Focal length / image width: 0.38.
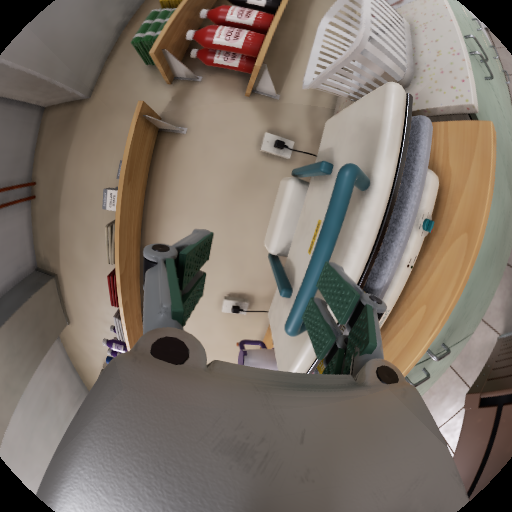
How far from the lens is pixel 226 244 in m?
0.78

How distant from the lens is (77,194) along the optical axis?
57.0 centimetres

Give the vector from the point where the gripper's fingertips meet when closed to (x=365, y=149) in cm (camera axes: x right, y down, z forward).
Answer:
(15.5, -17.5, 9.8)

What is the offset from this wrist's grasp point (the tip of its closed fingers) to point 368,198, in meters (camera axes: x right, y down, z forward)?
(0.141, -0.095, 0.090)

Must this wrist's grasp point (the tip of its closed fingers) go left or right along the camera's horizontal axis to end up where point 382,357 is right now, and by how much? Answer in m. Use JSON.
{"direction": "right", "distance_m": 0.041}

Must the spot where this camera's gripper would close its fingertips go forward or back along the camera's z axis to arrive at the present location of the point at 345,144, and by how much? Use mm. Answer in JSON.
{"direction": "forward", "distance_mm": 160}

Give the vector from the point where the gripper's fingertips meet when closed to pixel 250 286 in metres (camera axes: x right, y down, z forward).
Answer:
(-0.029, 0.116, 0.742)

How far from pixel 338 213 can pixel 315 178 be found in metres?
0.27

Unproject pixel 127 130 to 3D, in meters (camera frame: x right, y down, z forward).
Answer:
(-0.495, -0.483, 0.532)

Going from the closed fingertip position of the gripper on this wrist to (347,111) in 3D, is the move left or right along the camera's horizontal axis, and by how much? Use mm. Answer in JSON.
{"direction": "right", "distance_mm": 175}

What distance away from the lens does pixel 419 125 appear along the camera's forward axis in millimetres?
192

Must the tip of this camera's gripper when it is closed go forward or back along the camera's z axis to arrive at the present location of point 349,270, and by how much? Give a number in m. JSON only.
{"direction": "forward", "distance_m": 0.118}

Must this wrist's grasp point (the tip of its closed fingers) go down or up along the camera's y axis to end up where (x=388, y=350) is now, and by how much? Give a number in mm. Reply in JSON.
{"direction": "down", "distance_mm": 171}

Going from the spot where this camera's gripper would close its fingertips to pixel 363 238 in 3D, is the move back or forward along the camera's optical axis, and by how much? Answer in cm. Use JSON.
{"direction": "forward", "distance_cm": 10.2}

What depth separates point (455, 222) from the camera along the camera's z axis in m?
0.20

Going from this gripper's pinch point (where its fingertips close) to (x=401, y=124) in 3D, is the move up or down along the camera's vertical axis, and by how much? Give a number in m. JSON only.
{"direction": "up", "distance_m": 0.201}

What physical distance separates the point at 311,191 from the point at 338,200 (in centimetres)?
25.9

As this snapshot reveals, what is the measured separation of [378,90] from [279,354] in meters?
0.54

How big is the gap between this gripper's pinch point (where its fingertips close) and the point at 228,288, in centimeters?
74.8

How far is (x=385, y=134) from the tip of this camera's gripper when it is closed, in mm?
252
